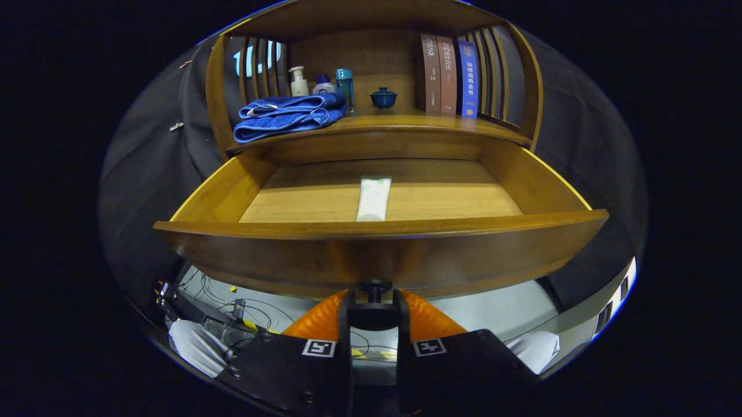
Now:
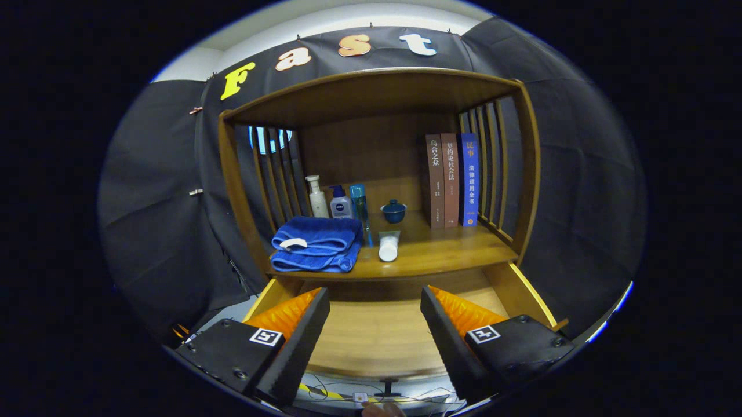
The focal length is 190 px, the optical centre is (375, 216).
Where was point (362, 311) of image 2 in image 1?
[337, 192]
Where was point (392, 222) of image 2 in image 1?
[381, 107]
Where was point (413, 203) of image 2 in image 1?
[405, 98]
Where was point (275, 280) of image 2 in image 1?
[236, 159]
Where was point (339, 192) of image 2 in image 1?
[324, 78]
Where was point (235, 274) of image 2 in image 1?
hidden
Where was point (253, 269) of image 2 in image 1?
hidden
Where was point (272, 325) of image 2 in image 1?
on the gripper
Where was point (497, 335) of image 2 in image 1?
on the gripper
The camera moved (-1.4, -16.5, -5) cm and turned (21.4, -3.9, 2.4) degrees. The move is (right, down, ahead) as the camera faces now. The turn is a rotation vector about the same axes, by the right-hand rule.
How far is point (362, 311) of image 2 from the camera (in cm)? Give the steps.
Match in image 1: (337, 192)
Lens distortion: too large to triangulate
Depth ≈ 36.4 cm
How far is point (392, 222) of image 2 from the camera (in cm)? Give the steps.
Match in image 1: (381, 107)
Lens distortion: too large to triangulate
Depth ≈ 55.1 cm
